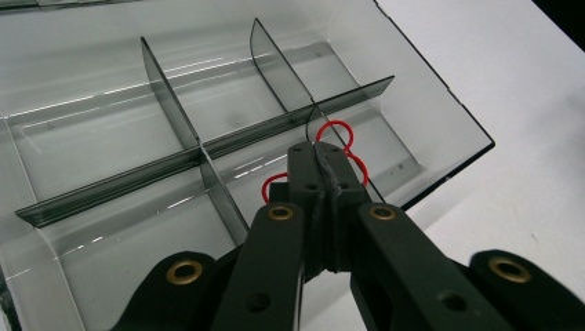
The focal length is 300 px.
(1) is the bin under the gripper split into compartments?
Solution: Yes, upright dividers split it into several compartments.
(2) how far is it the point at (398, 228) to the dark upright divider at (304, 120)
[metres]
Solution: 0.092 m.
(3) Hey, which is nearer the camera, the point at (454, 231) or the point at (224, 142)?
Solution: The point at (224, 142).
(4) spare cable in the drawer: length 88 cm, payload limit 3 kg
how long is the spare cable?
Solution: 88 cm
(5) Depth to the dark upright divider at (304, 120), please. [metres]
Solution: 0.152 m.
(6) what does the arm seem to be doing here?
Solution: Picking up or placing a red loopy item
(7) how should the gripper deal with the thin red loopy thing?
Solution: Pinch it gently and lift it straight up so it doesn't snag on the panels nearby.
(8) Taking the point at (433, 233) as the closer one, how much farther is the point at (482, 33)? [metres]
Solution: 0.116 m.
